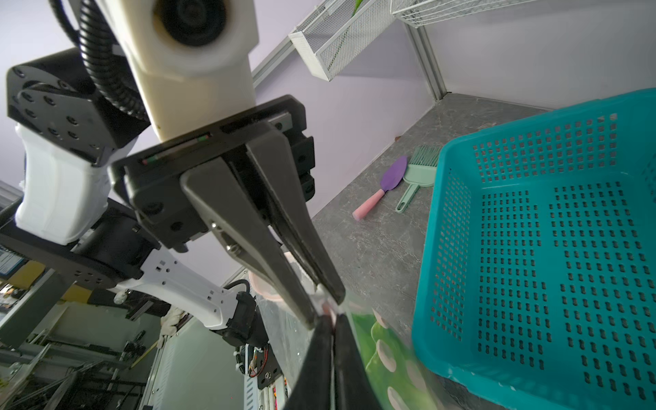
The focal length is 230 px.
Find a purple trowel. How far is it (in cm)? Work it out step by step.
Pixel: (393, 177)
Edges: (356, 220), (407, 159)
Size in pixels = √((407 − 356)² + (220 − 159)²) = 80 px
Actual size ≈ 21.1 cm
Depth = focal length × actual size ÷ size in pixels = 230 × 21.1 ÷ 80 = 60.7 cm
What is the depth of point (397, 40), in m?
0.643
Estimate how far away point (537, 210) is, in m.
0.368
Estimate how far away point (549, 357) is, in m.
0.272
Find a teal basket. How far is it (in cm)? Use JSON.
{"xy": [534, 325], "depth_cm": 29.4}
